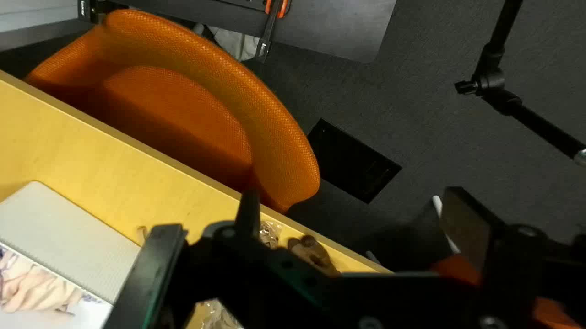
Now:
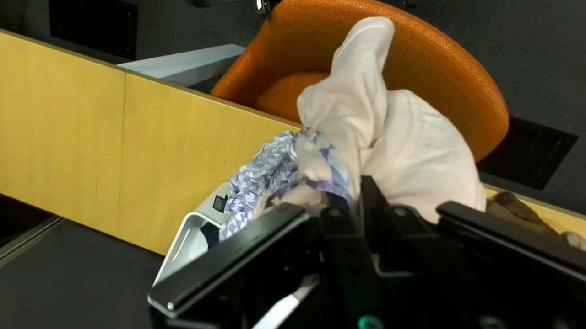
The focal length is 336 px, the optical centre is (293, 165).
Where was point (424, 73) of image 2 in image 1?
[258, 124]
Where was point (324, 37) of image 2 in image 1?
[167, 59]
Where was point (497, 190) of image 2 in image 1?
[304, 231]
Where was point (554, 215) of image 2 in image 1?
[341, 256]
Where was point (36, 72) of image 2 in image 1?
out of view
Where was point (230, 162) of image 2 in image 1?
[42, 161]
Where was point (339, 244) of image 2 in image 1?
on the gripper
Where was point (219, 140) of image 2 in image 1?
[29, 135]
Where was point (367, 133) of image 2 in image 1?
out of view
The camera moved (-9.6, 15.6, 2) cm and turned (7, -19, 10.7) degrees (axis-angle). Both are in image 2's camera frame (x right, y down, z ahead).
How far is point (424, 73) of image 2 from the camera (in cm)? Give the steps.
In image 1: (258, 124)
Lens distortion: small
Without the rotation = (258, 124) rotated by (-7, 19, -10.7) degrees = (367, 162)
Disparity in y = 162 − 73 = 89 px
Pixels from centre = 162 − 165 = -3 px
Depth = (focal length × move down − pixels from centre × move ahead) ÷ disparity = (336 × 15.6 − (-3) × 2) ÷ 89 = (5241.6 − (-6)) ÷ 89 = 5247.6 ÷ 89 = 59.0 cm
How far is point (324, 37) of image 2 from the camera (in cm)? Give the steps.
In image 1: (167, 59)
Lens distortion: small
Without the rotation = (167, 59) rotated by (-7, 19, -10.7) degrees = (273, 121)
Disparity in y = 121 − 37 = 84 px
Pixels from centre = 121 − 165 = -44 px
Depth = (focal length × move down − pixels from centre × move ahead) ÷ disparity = (336 × 15.6 − (-44) × 2) ÷ 84 = (5241.6 − (-88)) ÷ 84 = 5329.6 ÷ 84 = 63.4 cm
